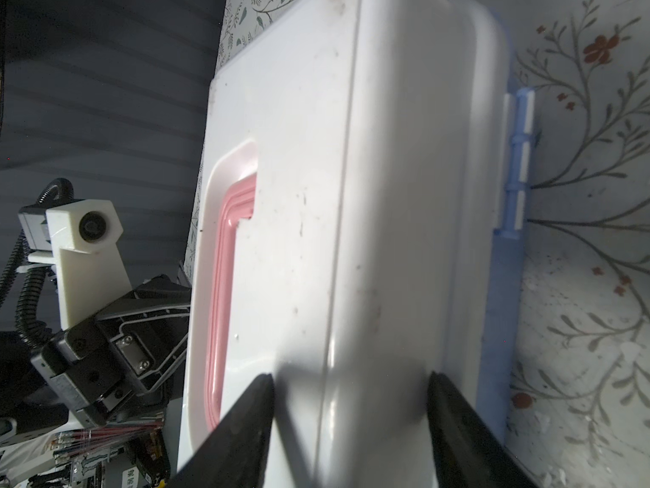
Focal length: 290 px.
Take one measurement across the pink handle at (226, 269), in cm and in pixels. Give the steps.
Real size ≈ 11.7 cm
Edge pixels: (204, 407), (241, 180)
Apparent size = √((241 - 204)² + (407 - 180)²) = 230 px
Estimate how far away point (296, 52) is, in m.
0.094
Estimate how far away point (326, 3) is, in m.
0.084
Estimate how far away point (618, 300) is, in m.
0.128
